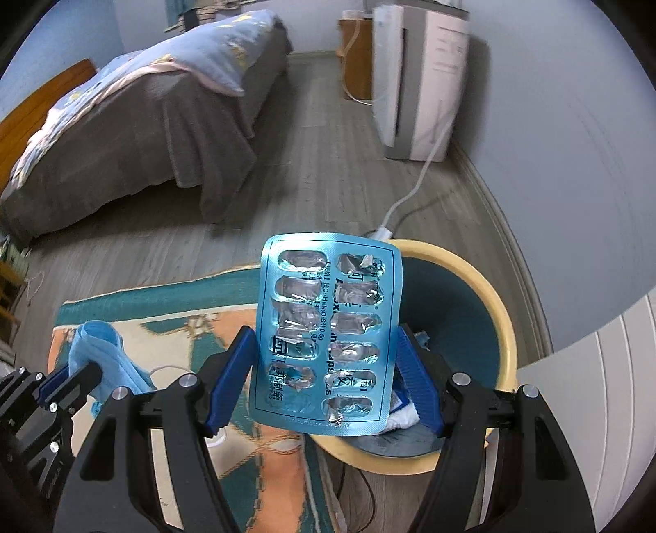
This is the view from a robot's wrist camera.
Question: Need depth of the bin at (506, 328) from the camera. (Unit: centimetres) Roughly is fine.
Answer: 23

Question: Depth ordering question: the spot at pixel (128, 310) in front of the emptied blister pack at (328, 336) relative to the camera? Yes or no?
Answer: no

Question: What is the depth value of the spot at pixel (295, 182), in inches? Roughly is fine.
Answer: 31

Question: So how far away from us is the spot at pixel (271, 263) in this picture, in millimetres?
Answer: 116

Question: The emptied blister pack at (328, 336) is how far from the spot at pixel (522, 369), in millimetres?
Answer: 399

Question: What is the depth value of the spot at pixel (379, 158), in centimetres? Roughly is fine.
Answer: 84

